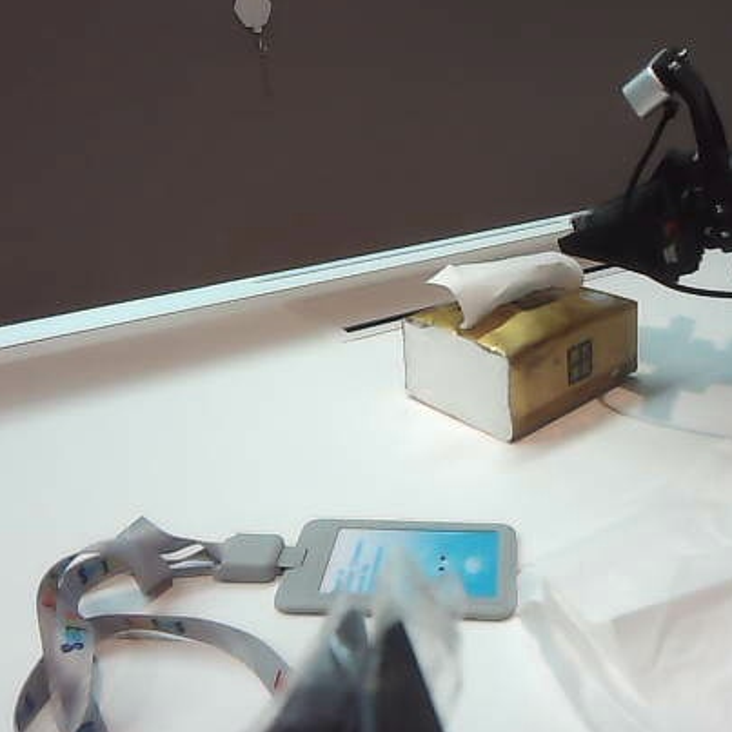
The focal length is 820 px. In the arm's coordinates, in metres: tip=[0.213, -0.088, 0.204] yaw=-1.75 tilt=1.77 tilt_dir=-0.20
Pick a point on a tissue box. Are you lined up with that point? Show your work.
Tissue box: at (549, 351)
Spot straight below the gripper: below the picture
Offset right in the picture ≈ 0.060 m
Offset up in the picture ≈ 0.405 m
Picture right, in the arm's axes = (cos(yaw), sin(yaw)) = (cos(-1.75), sin(-1.75)) = (-0.178, -0.984)
Picture up, in the arm's axes = (-sin(yaw), cos(yaw)) = (0.984, -0.178)
Move = offset right * picture right + offset up * picture up = 0.060 * (-0.178, -0.984) + 0.405 * (0.984, -0.178) = (0.388, -0.131) m
Target = tip + move = (0.213, -0.088) + (0.388, -0.131) = (0.601, -0.219) m
Distance to move = sqrt(0.388^2 + (-0.131)^2) = 0.410 m
Lined up (within 0.02 m)? 0.410 >= 0.02, so no
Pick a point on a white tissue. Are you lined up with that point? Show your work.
White tissue: at (480, 286)
Spot straight below the gripper: below the picture
Offset right in the picture ≈ 0.020 m
Offset up in the picture ≈ 0.419 m
Picture right, in the arm's axes = (cos(yaw), sin(yaw)) = (cos(-1.75), sin(-1.75)) = (-0.178, -0.984)
Picture up, in the arm's axes = (-sin(yaw), cos(yaw)) = (0.984, -0.178)
Move = offset right * picture right + offset up * picture up = 0.020 * (-0.178, -0.984) + 0.419 * (0.984, -0.178) = (0.409, -0.094) m
Target = tip + move = (0.213, -0.088) + (0.409, -0.094) = (0.622, -0.182) m
Distance to move = sqrt(0.409^2 + (-0.094)^2) = 0.420 m
Lined up (within 0.02 m)? 0.420 >= 0.02, so no
